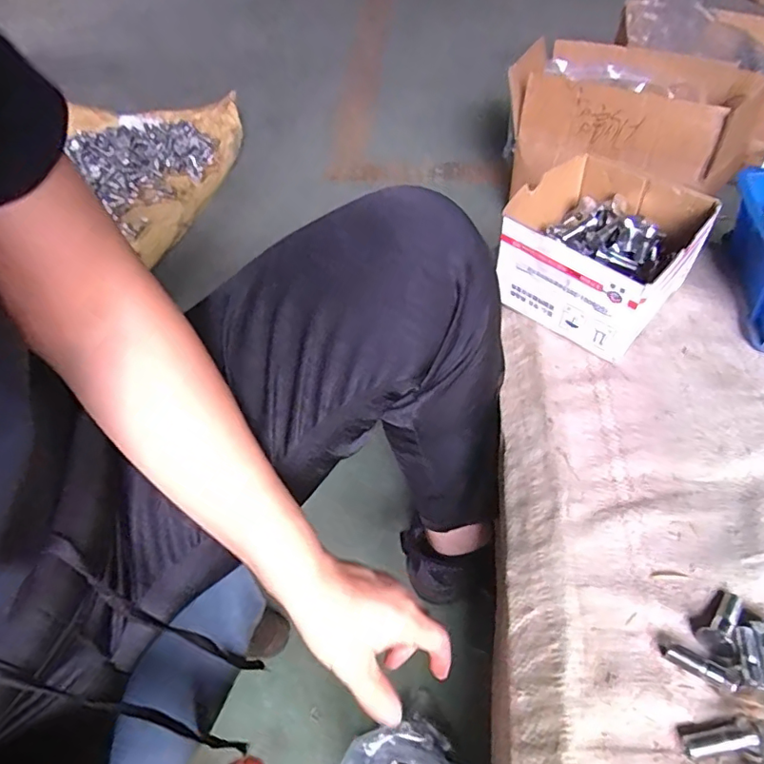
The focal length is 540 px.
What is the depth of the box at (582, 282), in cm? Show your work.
Edges: (643, 174), (556, 333)
True size ≈ 15.9 cm
Size in the image = sqrt((643 - 556)^2 + (333 - 174)^2) = 181 px
Distance from the camera = focal length * true size / size in the image = 540 * 15.9 / 181 = 47.4 cm
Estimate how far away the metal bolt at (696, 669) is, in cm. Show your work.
Edges: (657, 647), (741, 686)
True size ≈ 5.1 cm
Size in the image = sqrt((741 - 657)^2 + (686 - 647)^2) = 93 px
Distance from the camera = focal length * true size / size in the image = 540 * 5.1 / 93 = 29.6 cm
